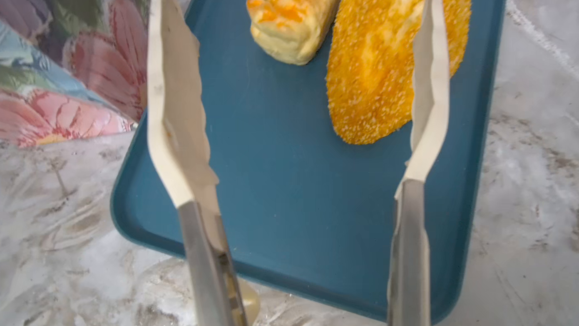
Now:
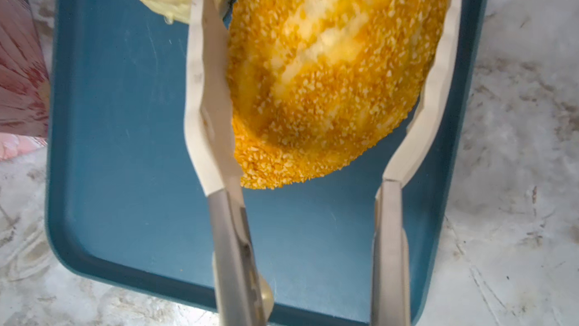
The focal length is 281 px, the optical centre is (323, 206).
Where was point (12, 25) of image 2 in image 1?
[138, 39]
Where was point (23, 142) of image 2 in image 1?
[111, 124]
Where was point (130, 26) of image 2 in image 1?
[232, 56]
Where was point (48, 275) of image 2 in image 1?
[87, 247]
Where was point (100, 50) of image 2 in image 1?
[202, 68]
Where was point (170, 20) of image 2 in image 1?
[273, 53]
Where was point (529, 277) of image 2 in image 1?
[541, 277]
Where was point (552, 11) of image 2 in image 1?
[535, 91]
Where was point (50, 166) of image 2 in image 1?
[133, 145]
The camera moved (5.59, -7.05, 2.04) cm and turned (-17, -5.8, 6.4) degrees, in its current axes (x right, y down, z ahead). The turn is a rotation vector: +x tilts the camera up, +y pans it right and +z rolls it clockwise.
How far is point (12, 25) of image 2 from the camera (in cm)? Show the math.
Same point in image 1: (138, 39)
Lens distortion: small, but non-square pixels can throw off triangulation
Estimated depth ~ 19.0 cm
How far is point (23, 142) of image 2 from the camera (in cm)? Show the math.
Same point in image 1: (111, 124)
Lens distortion: small
With the camera's turn undone = (111, 124) rotated by (17, 5.8, -6.4) degrees = (117, 58)
Disparity in x = 117 - 23 = 94 px
Pixels from centre = 117 - 323 = -206 px
Depth = (focal length * move right - pixels from centre * move ahead) / disparity = (281 * 5.59 - (-206) * 2.04) / 94 = (1570.79 - (-420.24)) / 94 = 1991.03 / 94 = 21.2 cm
